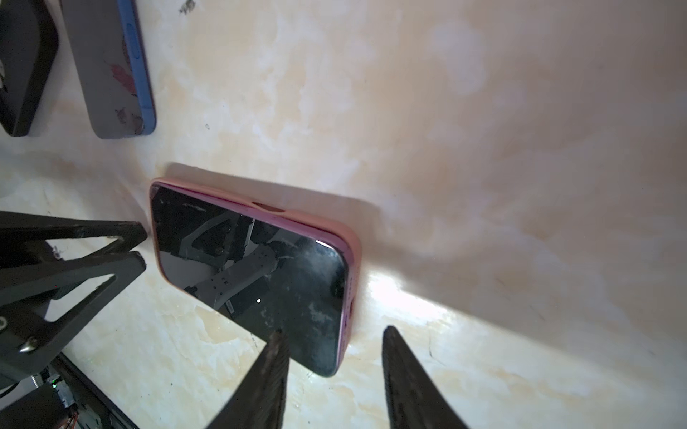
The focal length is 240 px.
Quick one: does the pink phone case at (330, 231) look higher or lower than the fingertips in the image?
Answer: Higher
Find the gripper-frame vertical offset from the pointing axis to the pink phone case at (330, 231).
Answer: Up by 1.1 inches
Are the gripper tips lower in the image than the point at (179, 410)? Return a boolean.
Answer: False
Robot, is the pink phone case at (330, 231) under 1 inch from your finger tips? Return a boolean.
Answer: False
